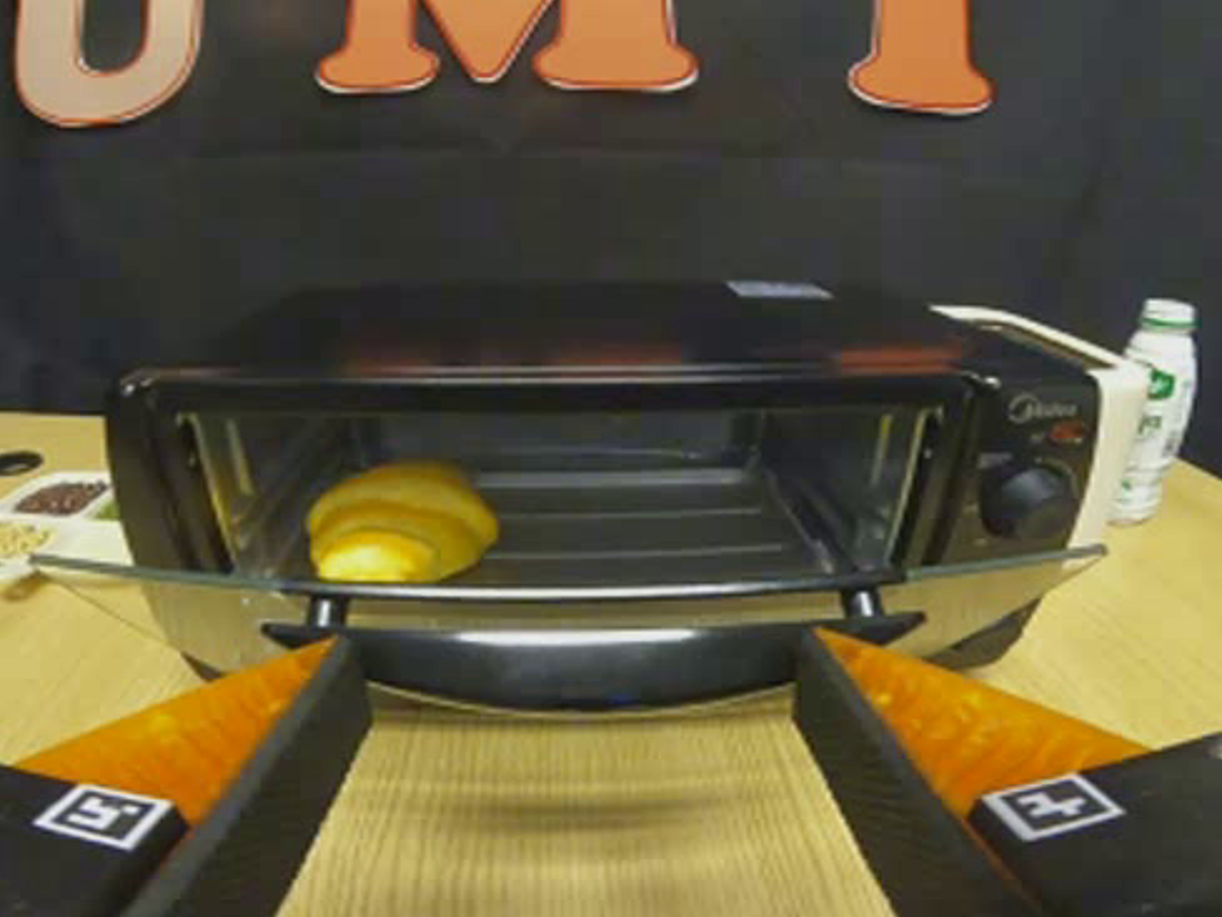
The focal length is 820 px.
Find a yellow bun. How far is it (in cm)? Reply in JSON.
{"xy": [401, 522], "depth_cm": 30.3}
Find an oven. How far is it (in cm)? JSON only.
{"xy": [612, 462], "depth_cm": 46.8}
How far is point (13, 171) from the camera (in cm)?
85.4
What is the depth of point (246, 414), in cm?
26.0
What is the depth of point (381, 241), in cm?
87.0
